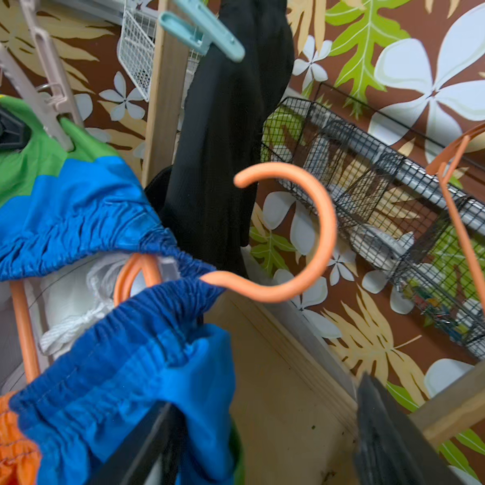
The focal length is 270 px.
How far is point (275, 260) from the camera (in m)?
0.749
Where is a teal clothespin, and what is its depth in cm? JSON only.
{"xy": [209, 32], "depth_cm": 17.7}
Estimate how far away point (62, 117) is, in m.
0.165
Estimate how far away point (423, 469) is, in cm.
6.1
